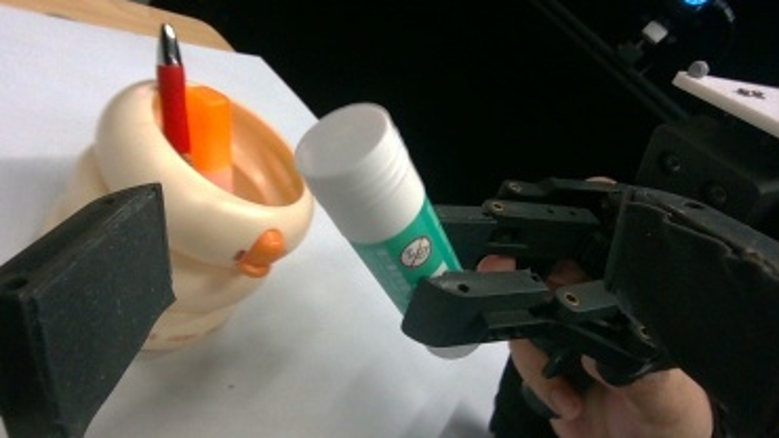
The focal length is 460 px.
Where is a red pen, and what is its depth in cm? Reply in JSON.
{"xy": [169, 68], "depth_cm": 18.9}
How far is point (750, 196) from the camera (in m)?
0.144
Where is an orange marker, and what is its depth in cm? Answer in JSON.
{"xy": [209, 112], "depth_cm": 20.6}
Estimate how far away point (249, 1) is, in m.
1.356
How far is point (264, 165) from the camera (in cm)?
24.9
